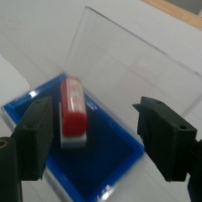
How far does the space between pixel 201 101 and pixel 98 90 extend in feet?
0.449

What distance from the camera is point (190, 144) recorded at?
0.075 m

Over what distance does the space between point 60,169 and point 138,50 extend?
0.135 meters

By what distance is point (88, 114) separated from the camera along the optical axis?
0.646ft

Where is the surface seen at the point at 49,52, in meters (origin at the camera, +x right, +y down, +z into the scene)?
(-0.080, -0.074, 0.273)

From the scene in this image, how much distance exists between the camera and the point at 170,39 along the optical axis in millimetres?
340

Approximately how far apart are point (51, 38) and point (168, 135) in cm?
27.0

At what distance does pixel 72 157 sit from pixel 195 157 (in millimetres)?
118

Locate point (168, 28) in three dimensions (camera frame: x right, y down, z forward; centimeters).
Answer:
(12.6, -13.6, 36.1)

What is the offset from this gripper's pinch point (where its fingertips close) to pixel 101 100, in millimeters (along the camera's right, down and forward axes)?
(4, -7, 119)

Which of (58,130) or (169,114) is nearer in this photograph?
(169,114)

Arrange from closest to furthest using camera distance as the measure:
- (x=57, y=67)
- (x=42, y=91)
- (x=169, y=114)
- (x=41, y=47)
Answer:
(x=169, y=114) < (x=42, y=91) < (x=57, y=67) < (x=41, y=47)

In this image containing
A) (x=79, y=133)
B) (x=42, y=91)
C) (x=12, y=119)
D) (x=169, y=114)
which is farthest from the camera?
(x=42, y=91)

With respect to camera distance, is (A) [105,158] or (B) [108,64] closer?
(A) [105,158]

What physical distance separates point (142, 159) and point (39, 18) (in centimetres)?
29.7

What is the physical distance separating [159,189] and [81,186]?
7.7 cm

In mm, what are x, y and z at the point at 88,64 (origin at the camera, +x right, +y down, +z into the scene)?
(-16, -46, 231)

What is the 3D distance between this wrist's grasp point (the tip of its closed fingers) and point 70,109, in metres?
0.032

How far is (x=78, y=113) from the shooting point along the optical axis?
0.456ft

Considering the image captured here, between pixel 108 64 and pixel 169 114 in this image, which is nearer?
pixel 169 114

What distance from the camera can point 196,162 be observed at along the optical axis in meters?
0.072

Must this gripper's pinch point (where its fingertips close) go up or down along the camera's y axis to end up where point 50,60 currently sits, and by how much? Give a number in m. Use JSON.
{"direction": "up", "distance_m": 0.067}

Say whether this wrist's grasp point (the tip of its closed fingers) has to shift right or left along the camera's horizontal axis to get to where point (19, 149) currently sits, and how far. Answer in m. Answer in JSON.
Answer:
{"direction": "left", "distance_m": 0.027}

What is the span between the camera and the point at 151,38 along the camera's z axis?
0.334 m

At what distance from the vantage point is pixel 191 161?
0.246 ft

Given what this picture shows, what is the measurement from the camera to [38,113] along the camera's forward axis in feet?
0.263

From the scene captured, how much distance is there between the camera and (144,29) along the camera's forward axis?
34.9cm
